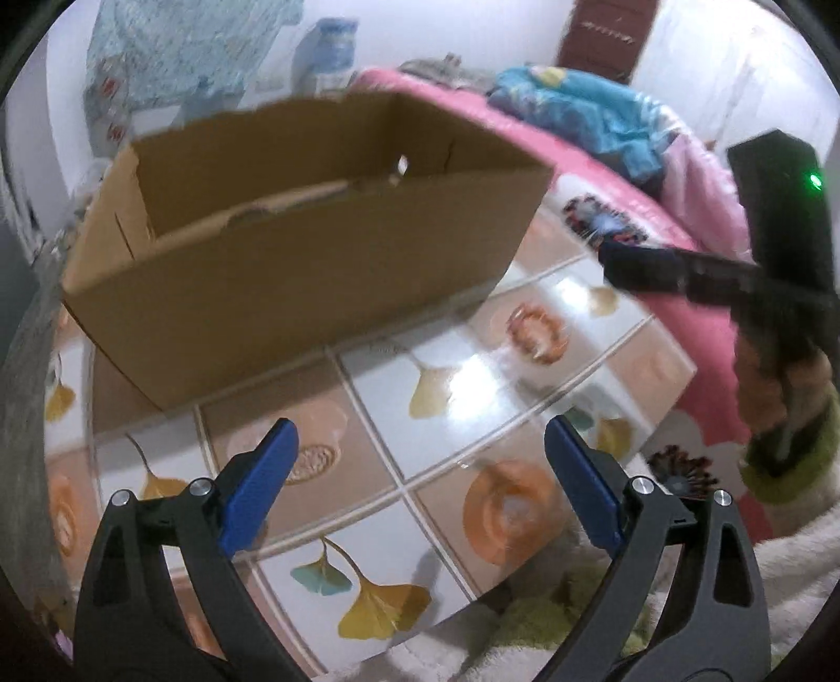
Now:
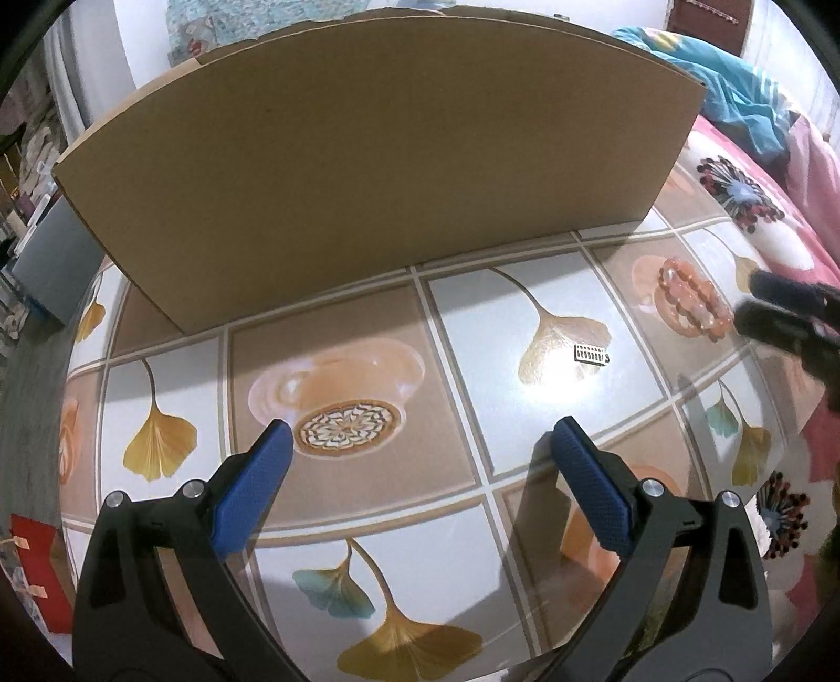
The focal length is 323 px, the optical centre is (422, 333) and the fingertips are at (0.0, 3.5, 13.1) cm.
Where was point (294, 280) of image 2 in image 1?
[244, 364]
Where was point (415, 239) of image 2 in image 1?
[329, 327]
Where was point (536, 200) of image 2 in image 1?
[411, 285]
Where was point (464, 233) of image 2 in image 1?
[361, 316]
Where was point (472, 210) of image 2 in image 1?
[365, 301]
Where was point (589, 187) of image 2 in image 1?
[452, 267]
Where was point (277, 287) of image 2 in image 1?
[232, 370]
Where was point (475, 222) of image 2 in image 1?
[368, 308]
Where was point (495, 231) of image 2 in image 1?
[384, 310]
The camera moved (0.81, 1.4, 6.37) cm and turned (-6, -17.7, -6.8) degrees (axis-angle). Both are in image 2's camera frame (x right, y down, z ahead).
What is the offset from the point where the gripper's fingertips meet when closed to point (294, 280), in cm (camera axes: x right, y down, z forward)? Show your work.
In image 1: (244, 364)
Lens distortion: too large to triangulate
Depth by eye: about 13.8 cm
Right of the camera: about -5.8 cm
Down from the camera: about -2.5 cm
Offset = (right, down, depth) - fingertips = (-5.8, -2.5, 13.8) - (0.0, 3.5, 13.1) = (-5.8, -6.0, 0.7) cm
Would the fingertips close on that exact spot? no
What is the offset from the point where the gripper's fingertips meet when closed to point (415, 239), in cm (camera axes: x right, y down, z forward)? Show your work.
In image 1: (329, 327)
Lens distortion: small
Without the rotation = (329, 327) rotated by (6, 17.7, 6.8) degrees = (434, 289)
Parallax in y = 289 - 239 = 50 px
Pixels from centre = 289 - 333 = -44 px
Depth = (focal length * move down - pixels from centre * move ahead) / parallax = (323 * 1.4 - (-44) * 6.37) / 50 = (452.2 - (-280.28)) / 50 = 732.48 / 50 = 14.6 cm
Right of the camera: about -0.3 cm
Down from the camera: about -4.4 cm
Offset = (right, down, depth) - fingertips = (-0.3, -4.4, 14.6) - (0.0, 3.5, 13.1) = (-0.3, -7.9, 1.5) cm
Would the fingertips close on that exact spot? no
